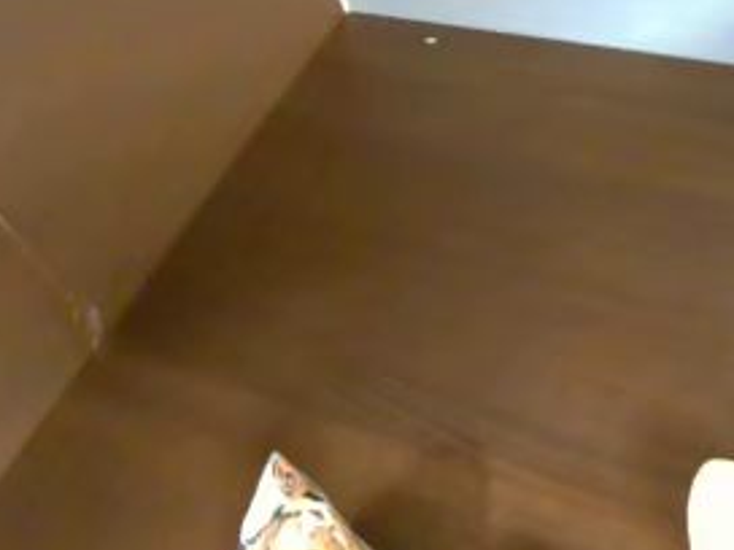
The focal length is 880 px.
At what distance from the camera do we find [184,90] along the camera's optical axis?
76.0cm

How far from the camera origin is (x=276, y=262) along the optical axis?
0.737 metres

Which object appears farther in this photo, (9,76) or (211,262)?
(211,262)

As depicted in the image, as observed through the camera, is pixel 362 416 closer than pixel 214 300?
Yes

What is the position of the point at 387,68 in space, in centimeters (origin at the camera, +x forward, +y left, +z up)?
(85.3, -2.3, 19.4)

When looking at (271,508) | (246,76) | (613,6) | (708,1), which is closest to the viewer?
(271,508)

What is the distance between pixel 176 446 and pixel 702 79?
1.703 ft

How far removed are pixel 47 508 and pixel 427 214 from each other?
358 mm

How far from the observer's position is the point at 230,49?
0.797m

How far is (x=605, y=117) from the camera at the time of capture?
734mm

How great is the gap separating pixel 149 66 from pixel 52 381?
25.4 centimetres

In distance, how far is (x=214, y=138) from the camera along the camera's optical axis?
80.3 cm

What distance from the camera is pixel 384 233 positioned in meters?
0.723

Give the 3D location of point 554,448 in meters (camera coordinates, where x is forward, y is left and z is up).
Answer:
(0.561, -0.124, -0.114)

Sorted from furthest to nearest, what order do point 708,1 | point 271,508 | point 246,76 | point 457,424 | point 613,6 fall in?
point 246,76, point 613,6, point 708,1, point 457,424, point 271,508

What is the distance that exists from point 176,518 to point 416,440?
0.173 metres

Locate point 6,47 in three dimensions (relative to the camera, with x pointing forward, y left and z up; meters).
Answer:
(0.619, 0.229, 0.145)

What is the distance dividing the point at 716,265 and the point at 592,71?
243mm

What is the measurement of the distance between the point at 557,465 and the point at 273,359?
0.770ft

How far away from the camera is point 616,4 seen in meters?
0.750

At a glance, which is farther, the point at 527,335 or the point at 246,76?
the point at 246,76

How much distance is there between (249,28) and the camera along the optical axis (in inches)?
31.93

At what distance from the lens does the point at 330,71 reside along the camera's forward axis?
873mm
